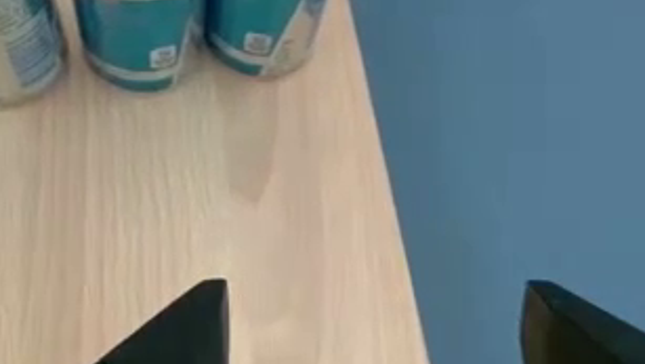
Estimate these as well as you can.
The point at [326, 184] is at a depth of 11.8 inches.
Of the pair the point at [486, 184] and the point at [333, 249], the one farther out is the point at [486, 184].
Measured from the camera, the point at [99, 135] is 11.3 inches away.
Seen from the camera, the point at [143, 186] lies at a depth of 11.1 inches.
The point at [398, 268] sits 11.4 inches from the camera.
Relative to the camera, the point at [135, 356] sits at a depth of 3.0 inches.
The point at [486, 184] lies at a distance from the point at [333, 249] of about 4.5 inches.
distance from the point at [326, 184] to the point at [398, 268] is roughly 1.9 inches
